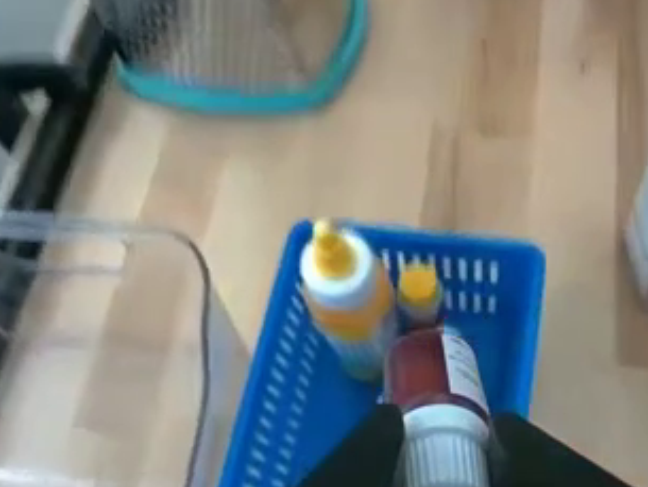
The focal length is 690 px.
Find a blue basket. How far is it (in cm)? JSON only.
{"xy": [307, 402], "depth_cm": 33.1}
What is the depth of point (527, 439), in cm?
9.3
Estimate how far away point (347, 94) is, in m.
0.41
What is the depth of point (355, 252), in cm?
25.1
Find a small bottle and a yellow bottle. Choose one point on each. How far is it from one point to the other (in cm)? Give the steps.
Small bottle: pixel (434, 388), depth ≈ 11.6 cm
Yellow bottle: pixel (349, 292), depth ≈ 24.9 cm
Offset in the image plane ≈ 2.9 cm
Depth offset = 24.9 − 11.6 = 13.3 cm
Distance = √(offset in the image plane² + depth offset²) = √(2.9² + 13.3²) = 13.6 cm
